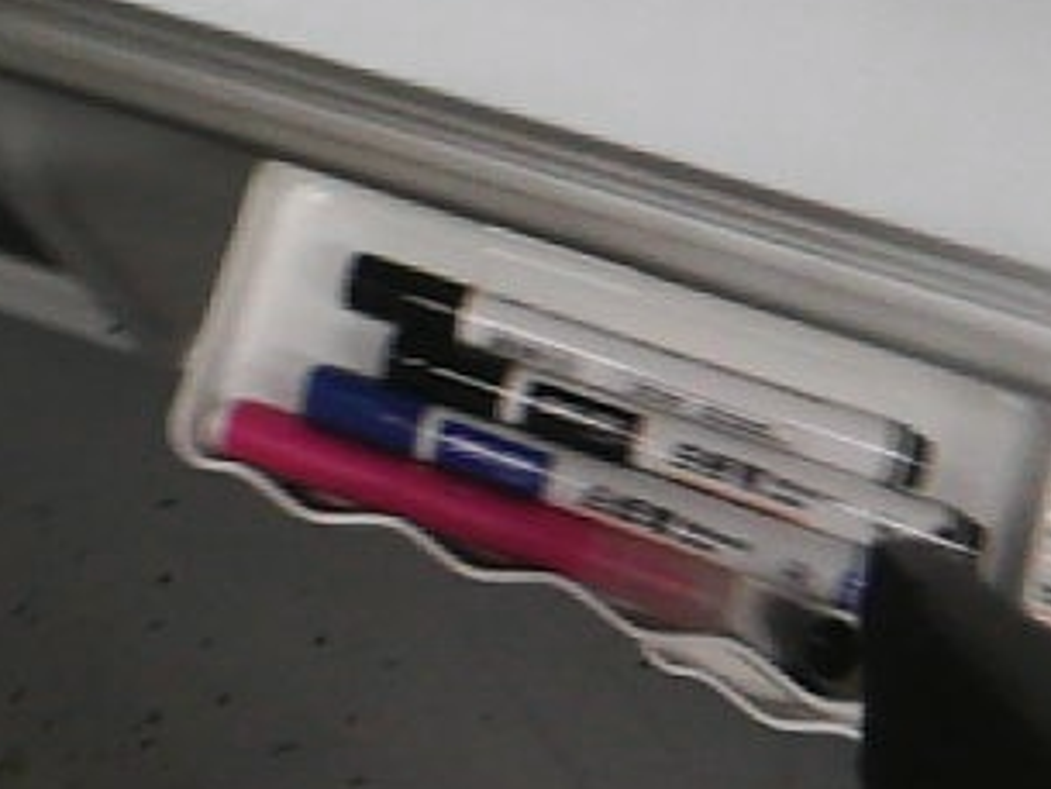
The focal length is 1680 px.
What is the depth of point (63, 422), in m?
1.140
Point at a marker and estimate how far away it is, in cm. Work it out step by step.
Location: (656, 380)
Endpoints: (348, 281), (926, 466)
Span in pixels = sqrt((926 - 348)^2 + (466 - 281)^2) = 607 px
Physical span: about 14.4 cm
Depth = focal length * physical span / span in pixels = 1680 * 14.4 / 607 = 39.9 cm
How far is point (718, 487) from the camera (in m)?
0.397
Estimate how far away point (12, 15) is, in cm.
28.7
